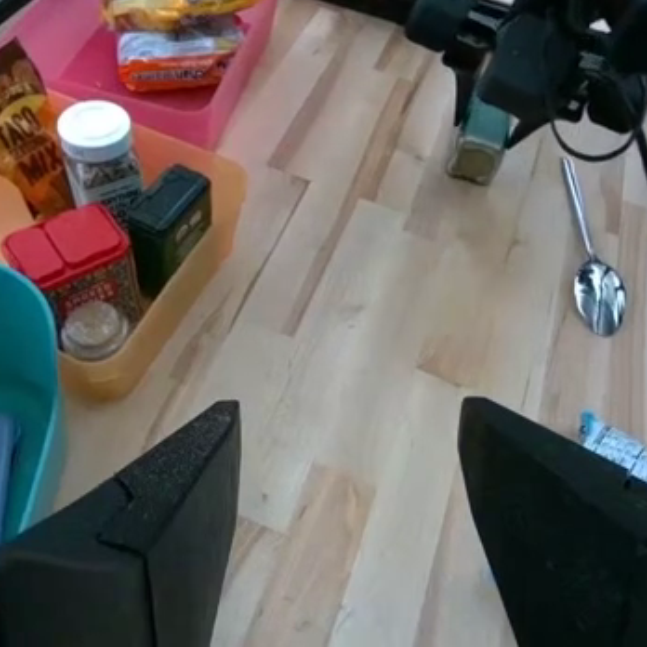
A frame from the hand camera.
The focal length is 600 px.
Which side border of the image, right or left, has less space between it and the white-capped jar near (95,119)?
Left
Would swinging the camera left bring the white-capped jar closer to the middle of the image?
Yes
